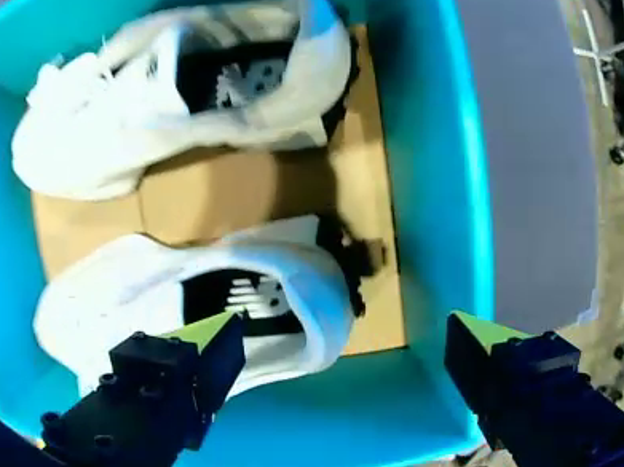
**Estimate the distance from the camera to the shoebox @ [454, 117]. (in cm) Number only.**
12.9

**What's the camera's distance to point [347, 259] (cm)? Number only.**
26.9

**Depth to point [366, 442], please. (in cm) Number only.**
17.0

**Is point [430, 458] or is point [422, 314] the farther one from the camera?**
point [422, 314]

